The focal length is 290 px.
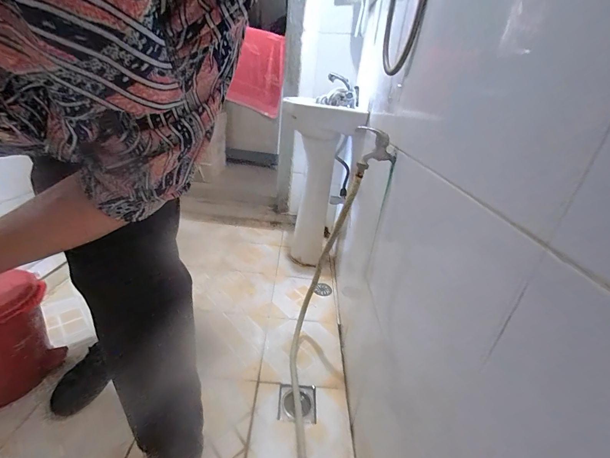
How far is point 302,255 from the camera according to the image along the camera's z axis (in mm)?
1299

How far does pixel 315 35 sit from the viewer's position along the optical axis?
3.739 ft

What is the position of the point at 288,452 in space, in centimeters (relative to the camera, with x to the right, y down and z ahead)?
(-3.9, 52.1, 67.1)

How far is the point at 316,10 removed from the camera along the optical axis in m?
1.093

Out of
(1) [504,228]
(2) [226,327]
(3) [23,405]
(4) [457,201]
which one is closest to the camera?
(1) [504,228]

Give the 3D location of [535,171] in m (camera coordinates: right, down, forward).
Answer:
(0.185, -0.046, 0.230)

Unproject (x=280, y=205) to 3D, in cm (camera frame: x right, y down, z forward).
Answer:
(-13.9, -13.5, 164.1)

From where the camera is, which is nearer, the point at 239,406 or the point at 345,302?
the point at 239,406

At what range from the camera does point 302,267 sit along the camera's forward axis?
1.320 metres

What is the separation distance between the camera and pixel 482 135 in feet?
1.010

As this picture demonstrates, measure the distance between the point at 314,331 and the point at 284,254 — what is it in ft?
1.537

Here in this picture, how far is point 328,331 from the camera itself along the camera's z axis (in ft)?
3.348

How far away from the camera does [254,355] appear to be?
89.6cm

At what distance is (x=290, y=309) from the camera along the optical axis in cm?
107.3

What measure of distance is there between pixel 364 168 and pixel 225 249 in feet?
2.887

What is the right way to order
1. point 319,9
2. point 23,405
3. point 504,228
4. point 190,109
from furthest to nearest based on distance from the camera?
point 319,9 > point 23,405 > point 504,228 > point 190,109

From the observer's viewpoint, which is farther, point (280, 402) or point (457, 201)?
point (280, 402)

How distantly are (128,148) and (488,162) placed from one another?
0.345 meters

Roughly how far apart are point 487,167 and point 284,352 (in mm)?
801

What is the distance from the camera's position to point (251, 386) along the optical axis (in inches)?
32.03

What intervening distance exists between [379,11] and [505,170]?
2.622ft

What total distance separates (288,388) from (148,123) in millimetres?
807

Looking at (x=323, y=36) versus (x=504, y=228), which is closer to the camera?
(x=504, y=228)
